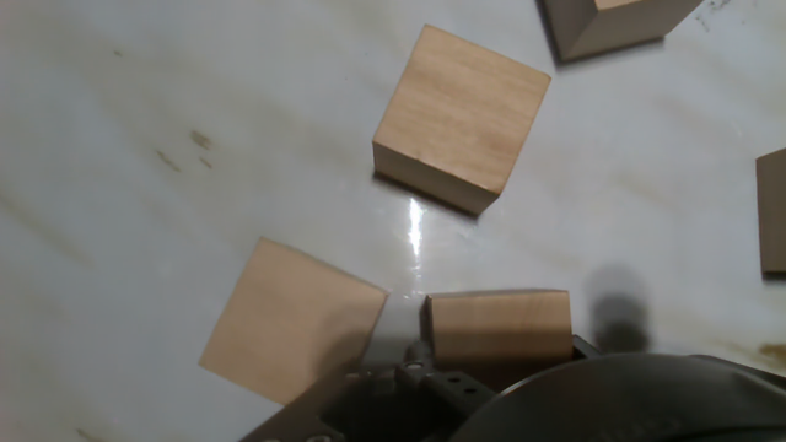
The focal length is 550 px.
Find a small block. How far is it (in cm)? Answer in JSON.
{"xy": [292, 330], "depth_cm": 19.1}
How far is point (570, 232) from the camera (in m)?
0.244
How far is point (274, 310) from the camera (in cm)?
19.1
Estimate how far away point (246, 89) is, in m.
0.249
